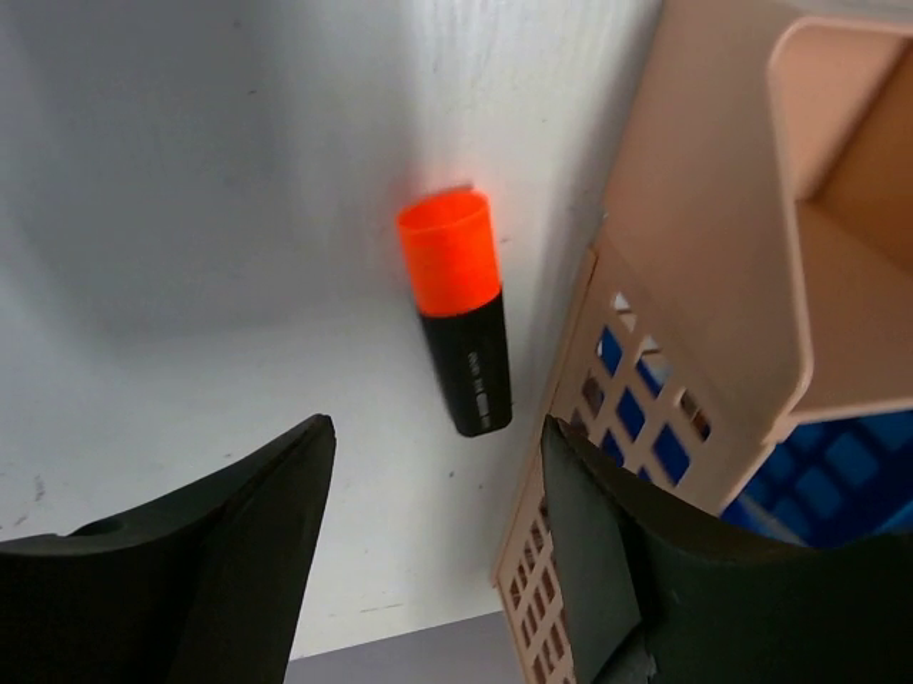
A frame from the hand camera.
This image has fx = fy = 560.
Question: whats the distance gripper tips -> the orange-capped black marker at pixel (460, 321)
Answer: Roughly 3.8 cm

